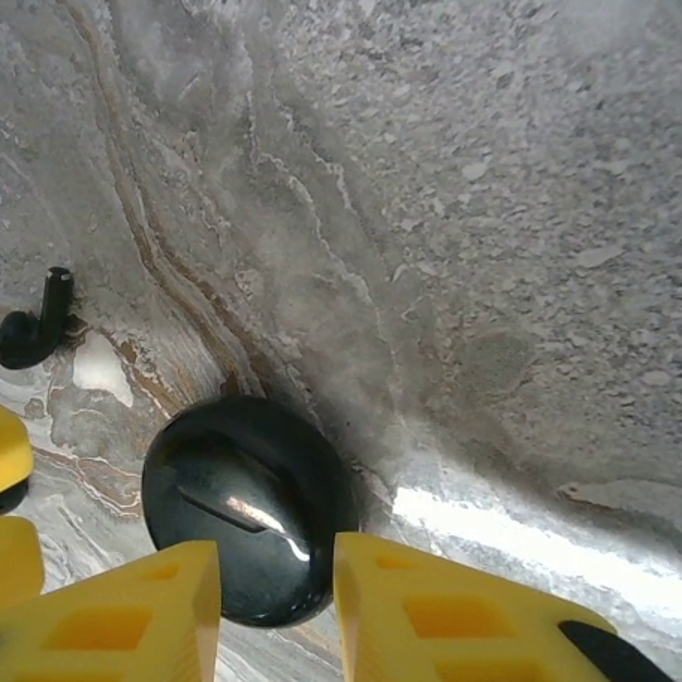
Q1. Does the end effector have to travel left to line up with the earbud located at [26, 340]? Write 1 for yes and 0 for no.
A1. 1

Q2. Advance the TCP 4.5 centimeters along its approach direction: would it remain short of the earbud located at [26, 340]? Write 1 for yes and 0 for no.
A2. 1

